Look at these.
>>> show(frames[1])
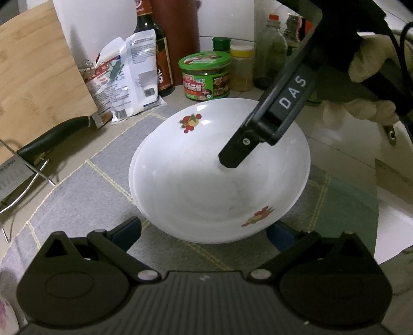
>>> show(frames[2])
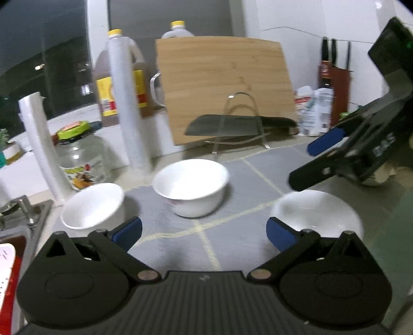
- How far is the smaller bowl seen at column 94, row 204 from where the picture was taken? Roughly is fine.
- about 28 cm
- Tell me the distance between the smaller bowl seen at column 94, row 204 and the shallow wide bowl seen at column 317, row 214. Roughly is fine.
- about 33 cm
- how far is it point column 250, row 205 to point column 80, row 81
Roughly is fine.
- about 54 cm
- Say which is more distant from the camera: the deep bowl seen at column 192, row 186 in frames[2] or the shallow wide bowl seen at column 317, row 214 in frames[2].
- the deep bowl
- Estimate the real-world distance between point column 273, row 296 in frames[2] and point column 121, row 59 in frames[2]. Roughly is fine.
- about 38 cm
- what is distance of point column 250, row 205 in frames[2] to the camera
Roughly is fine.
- about 29 cm
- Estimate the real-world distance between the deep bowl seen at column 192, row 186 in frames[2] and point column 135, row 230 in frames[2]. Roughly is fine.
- about 21 cm
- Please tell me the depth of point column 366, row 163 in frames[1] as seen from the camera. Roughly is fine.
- about 24 cm
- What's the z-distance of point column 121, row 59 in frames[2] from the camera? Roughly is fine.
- about 28 cm
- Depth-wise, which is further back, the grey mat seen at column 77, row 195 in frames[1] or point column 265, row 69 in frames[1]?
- point column 265, row 69 in frames[1]
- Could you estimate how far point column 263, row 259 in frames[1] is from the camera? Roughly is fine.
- about 16 cm
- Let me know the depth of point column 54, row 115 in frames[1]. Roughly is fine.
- about 22 cm
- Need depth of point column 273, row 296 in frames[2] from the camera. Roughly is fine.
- about 5 cm
